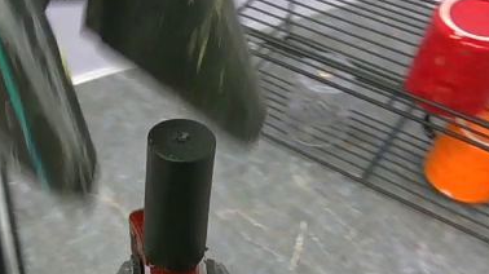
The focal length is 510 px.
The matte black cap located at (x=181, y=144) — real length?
approximately 3.6cm

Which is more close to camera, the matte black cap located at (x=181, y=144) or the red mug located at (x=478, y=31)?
the matte black cap

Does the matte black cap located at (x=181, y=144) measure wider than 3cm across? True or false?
false

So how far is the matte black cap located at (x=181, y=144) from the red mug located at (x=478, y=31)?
approximately 44.6cm

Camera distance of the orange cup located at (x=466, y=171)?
approximately 55.9cm

